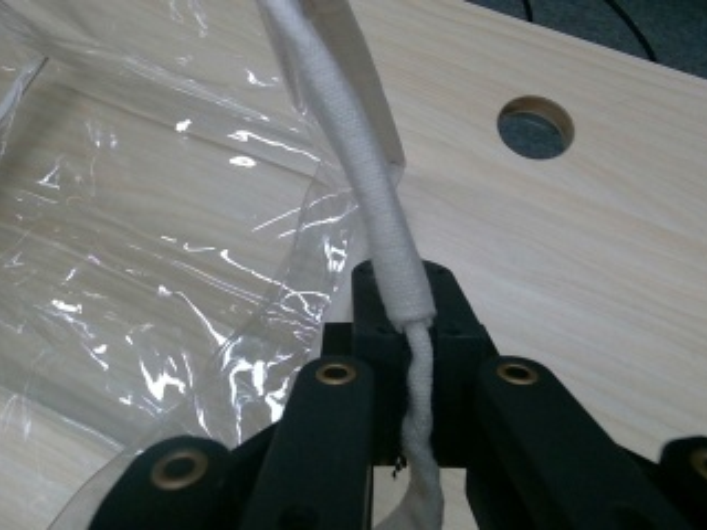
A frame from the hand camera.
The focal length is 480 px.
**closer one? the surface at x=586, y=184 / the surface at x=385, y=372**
the surface at x=385, y=372

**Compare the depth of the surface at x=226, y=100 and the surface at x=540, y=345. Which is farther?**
the surface at x=226, y=100

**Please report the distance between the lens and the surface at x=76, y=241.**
about 289 millimeters

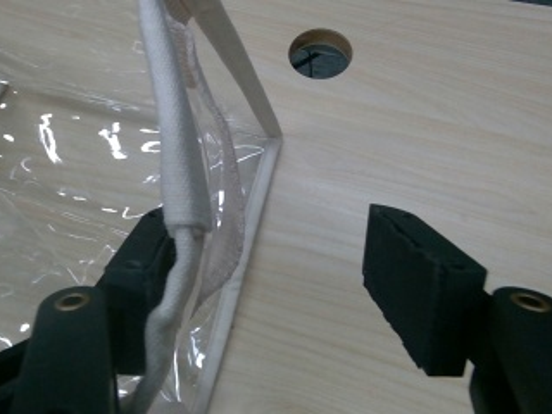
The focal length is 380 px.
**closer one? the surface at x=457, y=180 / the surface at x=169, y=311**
the surface at x=169, y=311

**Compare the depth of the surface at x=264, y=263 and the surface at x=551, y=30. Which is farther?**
the surface at x=551, y=30

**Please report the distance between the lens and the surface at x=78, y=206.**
about 263 millimeters

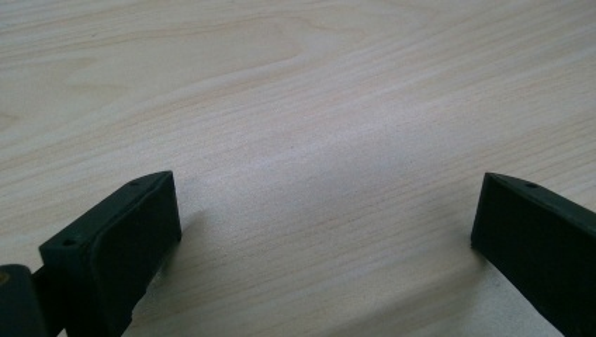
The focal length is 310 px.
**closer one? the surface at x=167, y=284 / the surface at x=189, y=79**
the surface at x=167, y=284

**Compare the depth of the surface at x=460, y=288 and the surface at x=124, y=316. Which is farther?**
the surface at x=460, y=288

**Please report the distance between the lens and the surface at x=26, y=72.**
about 131 millimeters

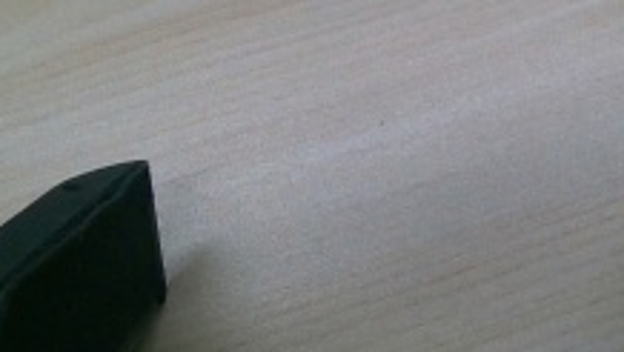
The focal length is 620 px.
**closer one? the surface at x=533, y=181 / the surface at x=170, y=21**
the surface at x=533, y=181

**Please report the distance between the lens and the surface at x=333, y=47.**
about 122 millimeters

